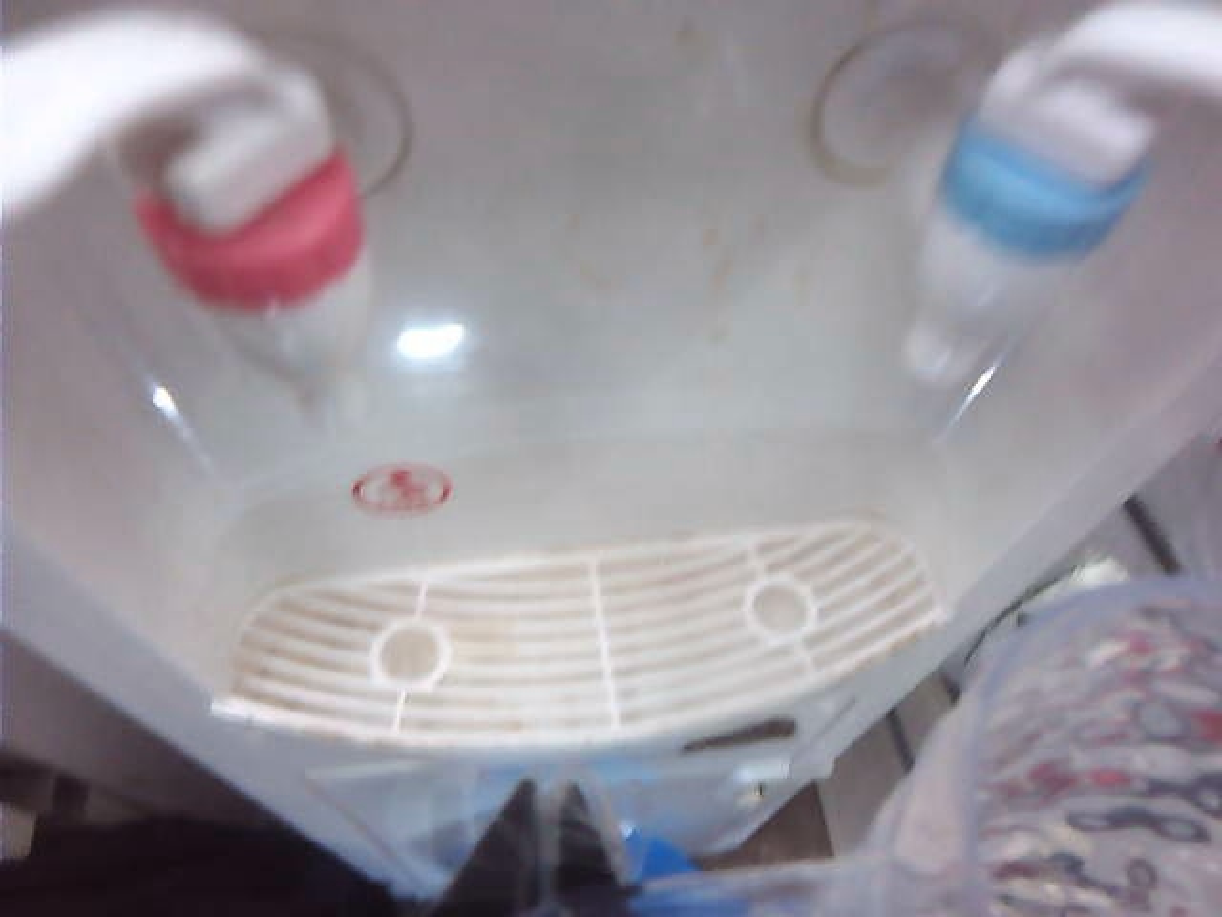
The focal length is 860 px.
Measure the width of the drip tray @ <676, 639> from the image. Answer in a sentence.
The estimated width of the drip tray @ <676, 639> is 2.5 inches.
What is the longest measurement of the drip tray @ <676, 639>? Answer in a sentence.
From one end to the other, the drip tray @ <676, 639> is roughly 9.0 inches.
